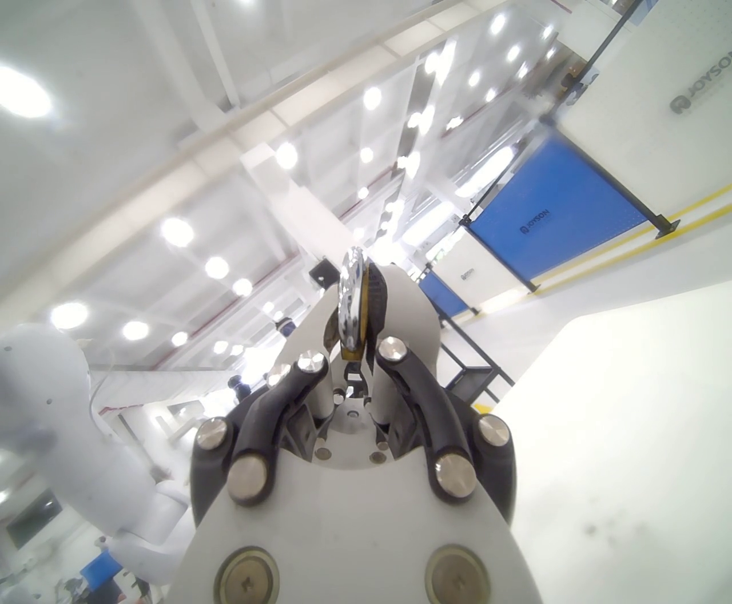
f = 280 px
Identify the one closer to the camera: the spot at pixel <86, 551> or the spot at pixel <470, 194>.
The spot at pixel <86, 551>.
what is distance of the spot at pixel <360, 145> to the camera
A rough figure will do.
About 3.3 metres.
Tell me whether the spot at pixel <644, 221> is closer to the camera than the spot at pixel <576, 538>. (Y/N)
N.
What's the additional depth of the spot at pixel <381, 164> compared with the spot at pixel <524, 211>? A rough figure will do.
About 1.3 metres.
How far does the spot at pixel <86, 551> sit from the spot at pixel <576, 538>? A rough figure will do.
About 4.8 metres.
